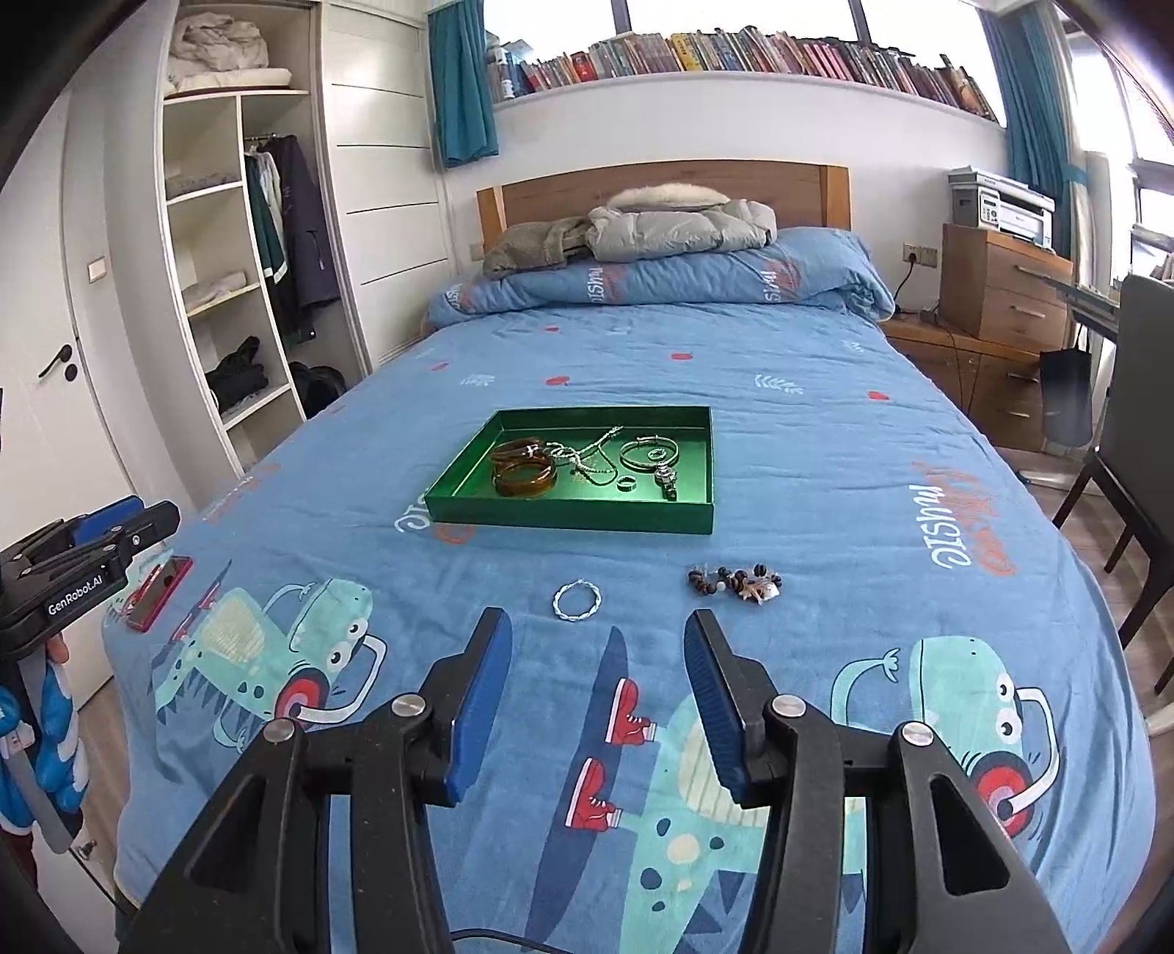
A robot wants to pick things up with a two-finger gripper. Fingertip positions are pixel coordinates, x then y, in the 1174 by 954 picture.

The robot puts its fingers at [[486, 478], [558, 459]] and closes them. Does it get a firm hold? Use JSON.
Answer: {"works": true}

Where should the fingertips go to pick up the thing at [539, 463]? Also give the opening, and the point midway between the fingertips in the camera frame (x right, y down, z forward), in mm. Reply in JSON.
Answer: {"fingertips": [[485, 474], [557, 457]], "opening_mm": 90, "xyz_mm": [-93, -42, 541]}

